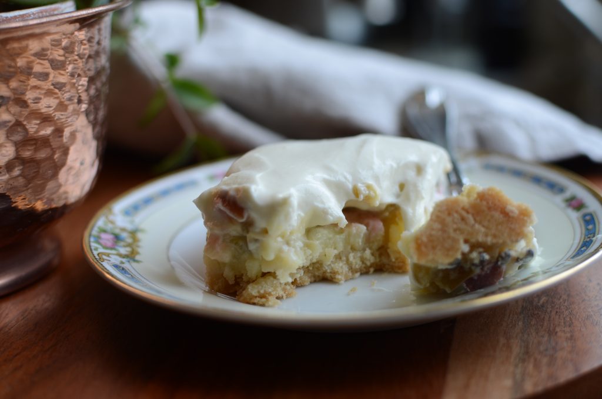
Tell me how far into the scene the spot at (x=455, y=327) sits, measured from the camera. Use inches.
~9.9 in
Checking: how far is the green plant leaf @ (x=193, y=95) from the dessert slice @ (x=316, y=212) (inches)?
~4.3 in
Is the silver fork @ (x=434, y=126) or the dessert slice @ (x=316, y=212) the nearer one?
the dessert slice
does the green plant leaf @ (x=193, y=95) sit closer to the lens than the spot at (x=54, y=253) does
no
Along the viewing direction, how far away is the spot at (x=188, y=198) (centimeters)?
~32.3 cm
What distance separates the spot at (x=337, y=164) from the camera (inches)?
~10.9 in
